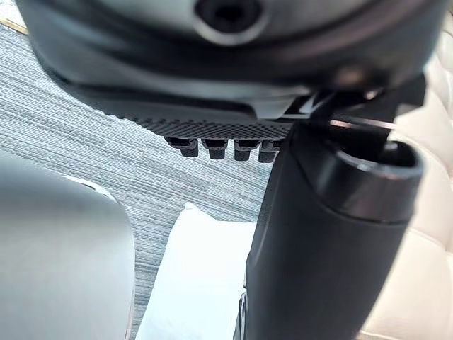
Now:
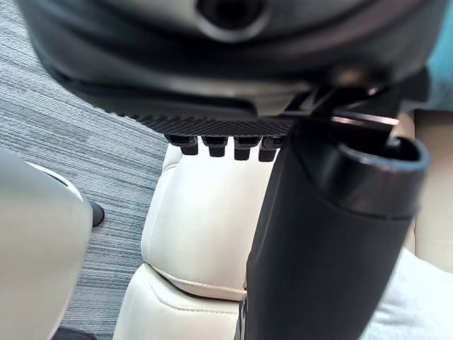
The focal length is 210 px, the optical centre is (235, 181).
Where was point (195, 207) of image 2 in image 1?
hidden
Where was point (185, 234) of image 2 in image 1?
hidden
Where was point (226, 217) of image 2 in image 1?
hidden
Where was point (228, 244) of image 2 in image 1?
hidden
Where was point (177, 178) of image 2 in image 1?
hidden
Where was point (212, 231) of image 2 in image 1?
hidden
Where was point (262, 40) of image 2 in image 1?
on the gripper
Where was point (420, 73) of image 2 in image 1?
on the gripper
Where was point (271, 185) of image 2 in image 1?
on the gripper
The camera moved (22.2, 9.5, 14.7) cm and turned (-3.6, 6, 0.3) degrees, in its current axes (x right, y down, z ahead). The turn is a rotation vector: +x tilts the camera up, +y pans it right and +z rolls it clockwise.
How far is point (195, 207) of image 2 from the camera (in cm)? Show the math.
Match in image 1: hidden, so can't triangulate
Estimated depth ≈ 27.5 cm
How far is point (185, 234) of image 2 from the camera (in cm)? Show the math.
Match in image 1: hidden, so can't triangulate
Estimated depth ≈ 27.1 cm
